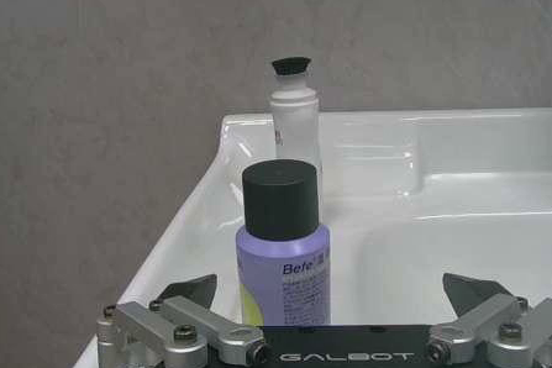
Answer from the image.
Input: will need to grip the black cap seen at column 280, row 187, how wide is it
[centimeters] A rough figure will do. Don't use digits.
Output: Three centimetres
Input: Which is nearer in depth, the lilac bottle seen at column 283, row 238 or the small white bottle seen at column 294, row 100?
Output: The lilac bottle
